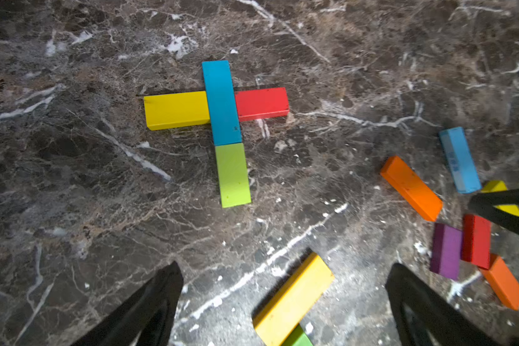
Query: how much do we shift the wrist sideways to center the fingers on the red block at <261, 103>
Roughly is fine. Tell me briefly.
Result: Just about 2 cm left.
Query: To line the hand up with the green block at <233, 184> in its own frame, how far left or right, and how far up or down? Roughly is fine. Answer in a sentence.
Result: The alignment correction needed for the green block at <233, 184> in the end effector's frame is 5 cm left and 4 cm down.
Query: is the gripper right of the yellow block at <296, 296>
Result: No.
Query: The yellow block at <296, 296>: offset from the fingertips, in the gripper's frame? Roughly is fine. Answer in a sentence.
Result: It's 2 cm right, 13 cm down and 7 cm forward.
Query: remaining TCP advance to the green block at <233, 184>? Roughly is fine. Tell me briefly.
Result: Roughly 12 cm ahead of the tips.
